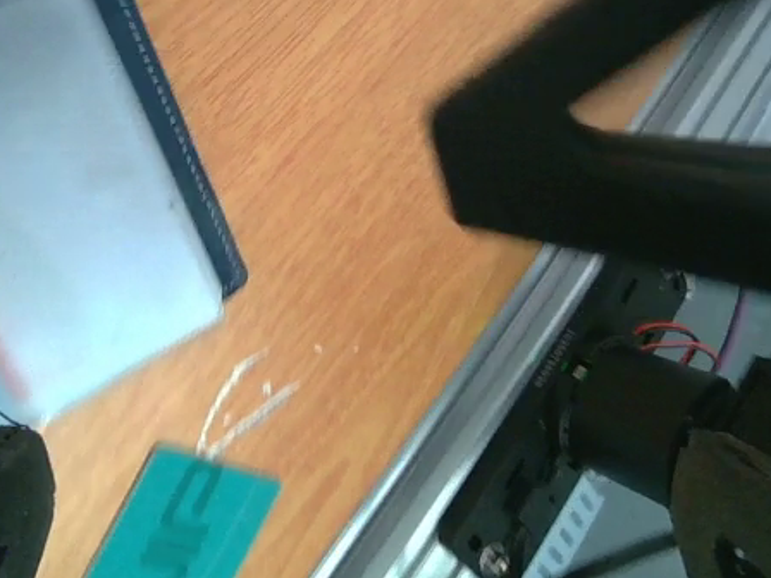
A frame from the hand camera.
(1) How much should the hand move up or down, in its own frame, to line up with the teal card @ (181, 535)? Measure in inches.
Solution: Down by 4.3 in.
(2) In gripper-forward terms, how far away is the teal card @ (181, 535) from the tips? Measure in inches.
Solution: About 3.0 in.
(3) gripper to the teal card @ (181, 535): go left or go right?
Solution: Left.
